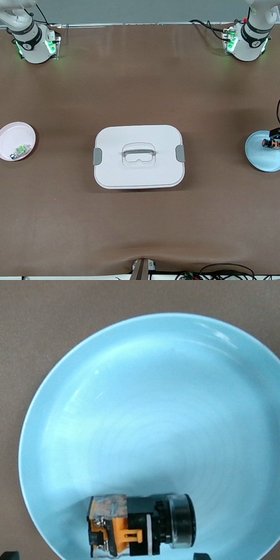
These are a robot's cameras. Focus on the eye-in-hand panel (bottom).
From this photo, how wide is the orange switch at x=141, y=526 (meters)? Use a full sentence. The true width of the orange switch at x=141, y=526 is 0.036 m.
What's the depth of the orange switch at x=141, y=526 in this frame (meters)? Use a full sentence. The camera sees the orange switch at x=141, y=526 at a depth of 0.177 m.
